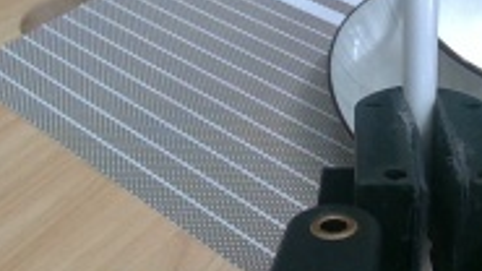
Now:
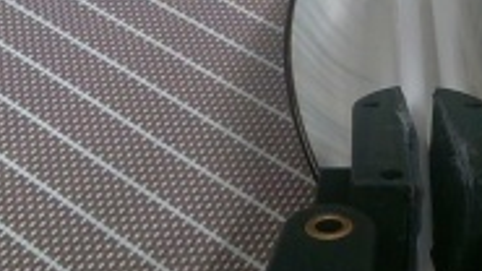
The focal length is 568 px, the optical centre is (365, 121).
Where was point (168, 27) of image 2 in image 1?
[259, 68]
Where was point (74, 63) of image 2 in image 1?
[209, 84]
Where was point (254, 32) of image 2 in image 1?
[310, 72]
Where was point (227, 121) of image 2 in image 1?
[292, 113]
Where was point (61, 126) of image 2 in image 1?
[203, 113]
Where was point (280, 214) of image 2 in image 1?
[319, 156]
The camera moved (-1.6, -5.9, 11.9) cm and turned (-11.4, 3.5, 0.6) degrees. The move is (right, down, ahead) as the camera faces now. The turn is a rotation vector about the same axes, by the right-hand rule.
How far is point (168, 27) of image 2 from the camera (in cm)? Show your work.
Match in image 1: (259, 68)
Lens distortion: small
Without the rotation = (259, 68) rotated by (11.4, -3.5, -0.6) degrees = (216, -50)
Disparity in y = -50 - 27 = -77 px
Pixels from centre = -50 - 121 = -171 px
Depth = (focal length * move down - pixels from centre * move ahead) / disparity = (568 * (-5.9) - (-171) * 11.9) / (-77) = (-3351.2 - (-2034.9)) / (-77) = -1316.3 / (-77) = 17.1 cm
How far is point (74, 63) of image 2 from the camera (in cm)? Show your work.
Match in image 1: (209, 84)
Lens distortion: small
Without the rotation = (209, 84) rotated by (11.4, -3.5, -0.6) degrees = (164, -33)
Disparity in y = -33 - 63 = -96 px
Pixels from centre = -33 - 121 = -154 px
Depth = (focal length * move down - pixels from centre * move ahead) / disparity = (568 * (-5.9) - (-154) * 11.9) / (-96) = (-3351.2 - (-1832.6)) / (-96) = -1518.6 / (-96) = 15.8 cm
